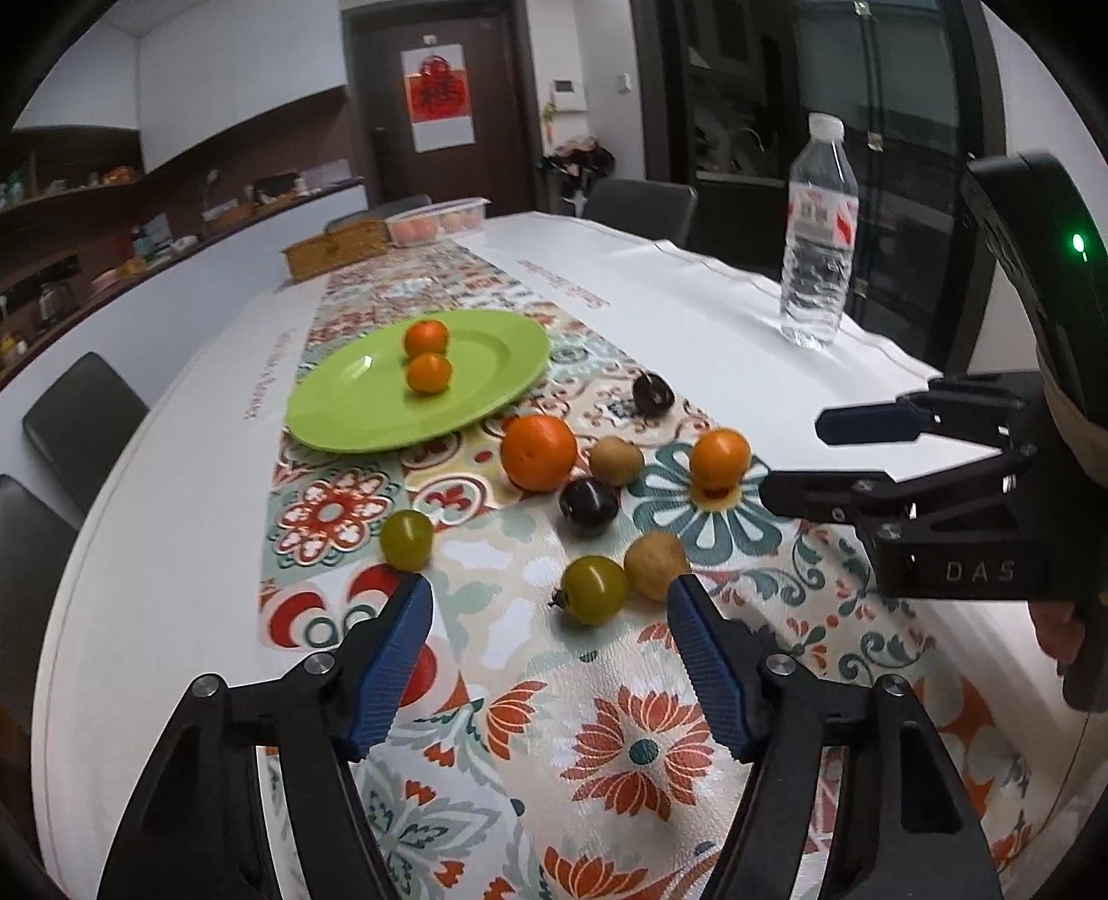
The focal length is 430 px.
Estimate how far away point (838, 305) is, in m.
0.303
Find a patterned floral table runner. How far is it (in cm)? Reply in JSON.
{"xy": [552, 757], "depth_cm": 12.6}
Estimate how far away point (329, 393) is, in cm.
32.0
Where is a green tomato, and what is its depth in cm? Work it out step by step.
Position in the image: (594, 588)
Opposite edges: (574, 618), (611, 561)
Size in the image = √((611 - 574)² + (618 - 561)²) = 68 px
True size ≈ 2.6 cm
Depth = focal length × true size / size in the image = 430 × 2.6 / 68 = 16.4 cm
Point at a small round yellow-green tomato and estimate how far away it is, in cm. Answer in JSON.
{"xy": [406, 532], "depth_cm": 18.5}
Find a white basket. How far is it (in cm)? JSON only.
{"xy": [456, 217], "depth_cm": 88.1}
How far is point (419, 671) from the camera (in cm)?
15.5
